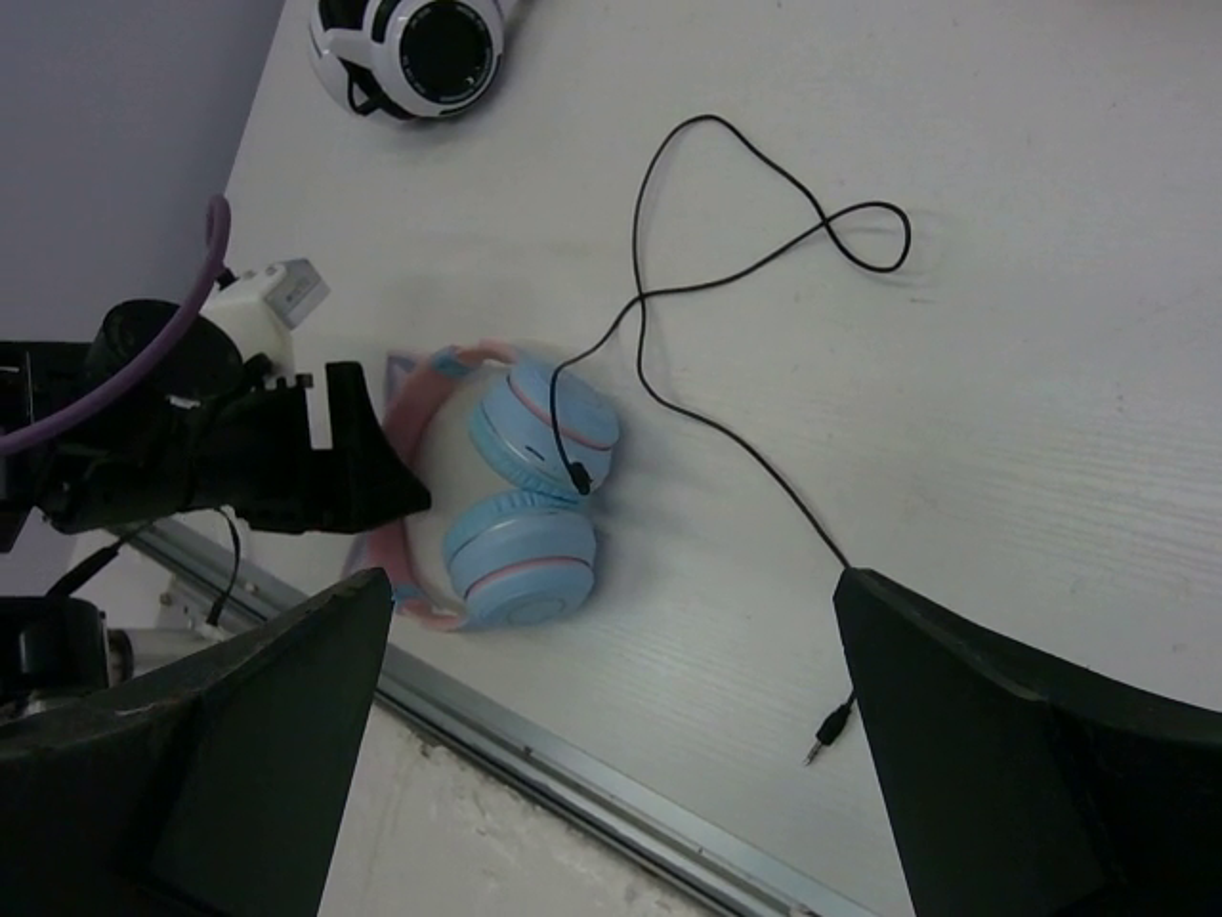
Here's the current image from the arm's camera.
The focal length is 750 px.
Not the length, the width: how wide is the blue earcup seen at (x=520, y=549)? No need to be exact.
0.08 metres
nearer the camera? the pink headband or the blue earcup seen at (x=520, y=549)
the blue earcup
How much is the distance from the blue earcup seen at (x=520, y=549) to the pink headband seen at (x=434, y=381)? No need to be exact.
0.19 metres
